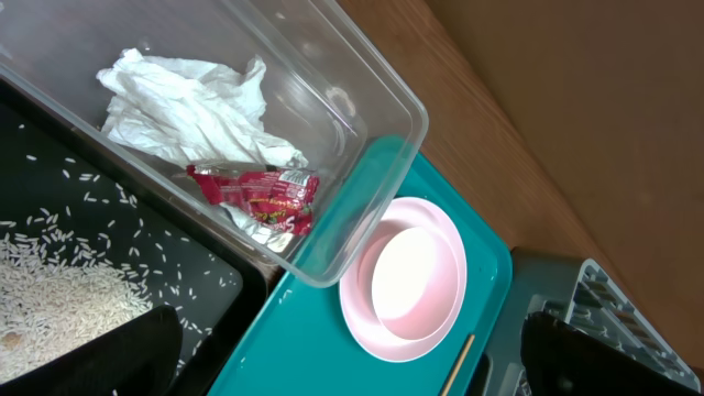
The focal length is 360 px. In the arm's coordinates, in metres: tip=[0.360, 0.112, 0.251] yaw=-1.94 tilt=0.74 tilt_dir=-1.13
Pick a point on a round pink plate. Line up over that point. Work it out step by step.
Round pink plate: pixel (411, 212)
Spot straight below the gripper: (197, 249)
Gap right in the image ~ 0.233 m
Gap up in the image ~ 0.037 m
Image right, in the arm's axes = (cos(yaw), sin(yaw)) = (cos(-1.94), sin(-1.94)) = (-0.361, -0.933)
Image up, in the arm's axes = (-sin(yaw), cos(yaw)) = (0.933, -0.361)
Move = gap right * image right + gap up * image up = 0.233 * (-0.361, -0.933) + 0.037 * (0.933, -0.361) = (-0.050, -0.231) m
Goal = tip + move = (0.360, 0.112) + (-0.050, -0.231) = (0.310, -0.119) m
Length of the move = sqrt((-0.050)**2 + (-0.231)**2) = 0.236 m
Lined up before moving (within 0.02 m)? 0.236 >= 0.02, so no
